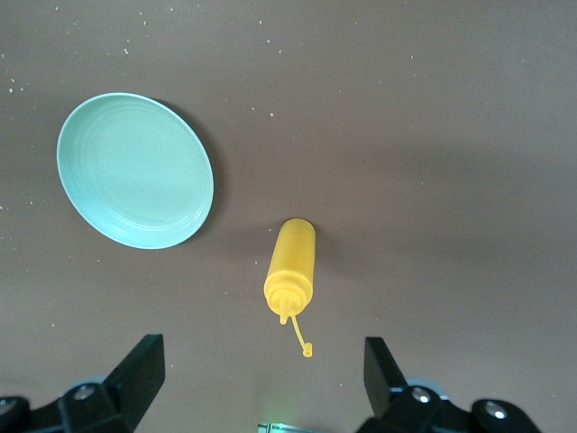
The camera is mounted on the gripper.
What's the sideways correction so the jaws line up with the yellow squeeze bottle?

right by 0.5 inches

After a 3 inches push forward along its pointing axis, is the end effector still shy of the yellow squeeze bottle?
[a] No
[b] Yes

[b]

